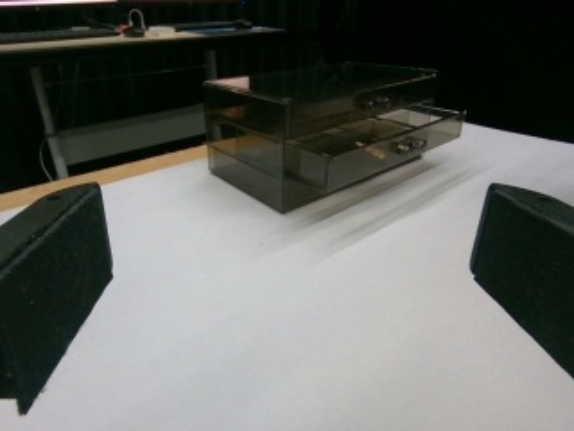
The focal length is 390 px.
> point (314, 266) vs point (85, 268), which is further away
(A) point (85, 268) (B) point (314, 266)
B
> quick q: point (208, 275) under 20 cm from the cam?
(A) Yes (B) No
B
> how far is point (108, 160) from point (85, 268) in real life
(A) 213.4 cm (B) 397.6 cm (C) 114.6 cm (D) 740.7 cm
A
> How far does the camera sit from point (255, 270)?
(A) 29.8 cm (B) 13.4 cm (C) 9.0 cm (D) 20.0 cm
A
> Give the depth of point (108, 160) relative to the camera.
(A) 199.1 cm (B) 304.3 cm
A
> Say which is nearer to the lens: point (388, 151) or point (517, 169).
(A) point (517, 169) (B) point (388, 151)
B
